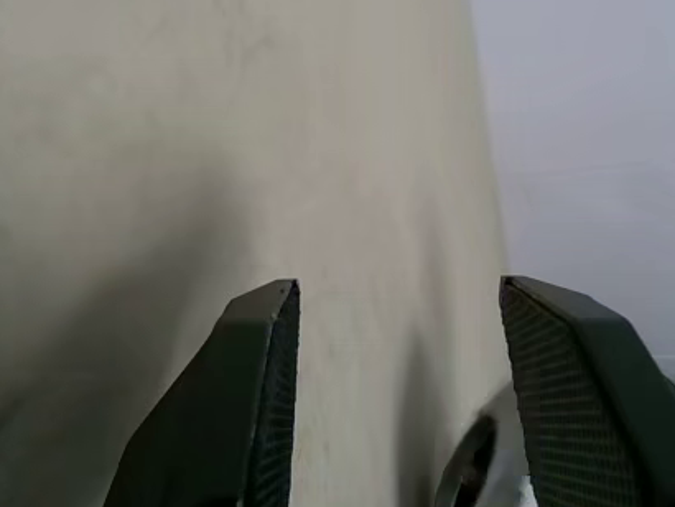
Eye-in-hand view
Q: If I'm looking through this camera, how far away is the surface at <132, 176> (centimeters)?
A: 9.5 centimeters
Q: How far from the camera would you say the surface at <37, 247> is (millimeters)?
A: 77 millimeters
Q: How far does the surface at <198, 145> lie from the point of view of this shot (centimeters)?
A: 11.6 centimeters
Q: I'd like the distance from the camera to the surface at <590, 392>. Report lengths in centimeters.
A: 7.0 centimeters
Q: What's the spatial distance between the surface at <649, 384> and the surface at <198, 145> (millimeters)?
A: 81 millimeters
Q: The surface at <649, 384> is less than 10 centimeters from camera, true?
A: Yes
